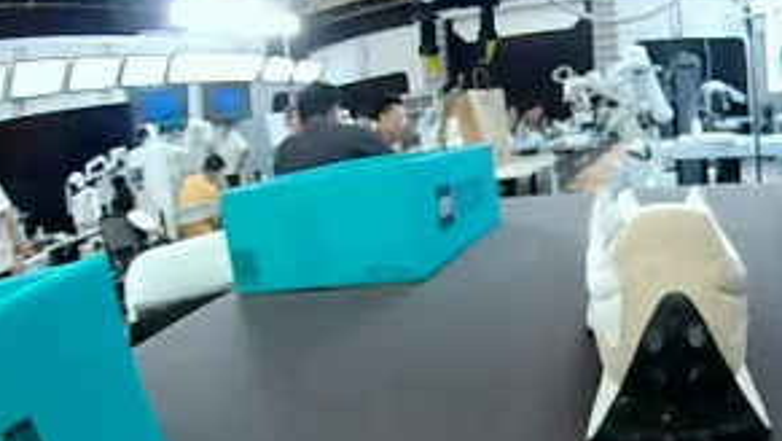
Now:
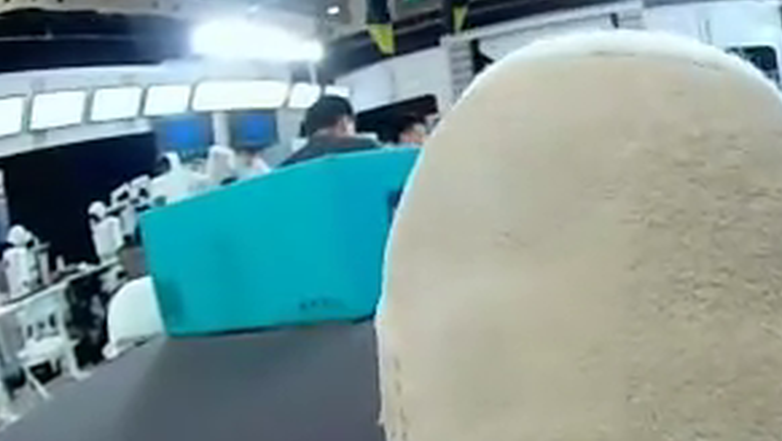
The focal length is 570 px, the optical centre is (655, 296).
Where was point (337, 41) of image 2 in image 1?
[312, 16]
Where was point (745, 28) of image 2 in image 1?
[715, 20]
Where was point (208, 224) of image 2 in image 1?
[289, 203]
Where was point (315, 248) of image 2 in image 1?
[387, 227]
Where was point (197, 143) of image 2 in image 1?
[173, 115]
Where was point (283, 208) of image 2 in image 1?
[359, 194]
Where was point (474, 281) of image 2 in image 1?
[621, 254]
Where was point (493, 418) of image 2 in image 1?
[625, 288]
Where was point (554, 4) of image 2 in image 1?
out of view
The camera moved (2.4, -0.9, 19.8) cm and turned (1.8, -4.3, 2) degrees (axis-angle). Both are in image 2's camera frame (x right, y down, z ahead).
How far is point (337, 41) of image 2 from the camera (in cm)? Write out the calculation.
In image 1: (312, 16)
Lens distortion: too large to triangulate
Depth by eye ≈ 550.8 cm
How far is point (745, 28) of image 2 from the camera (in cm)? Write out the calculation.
In image 1: (715, 20)
Lens distortion: too large to triangulate
Depth by eye ≈ 584.7 cm
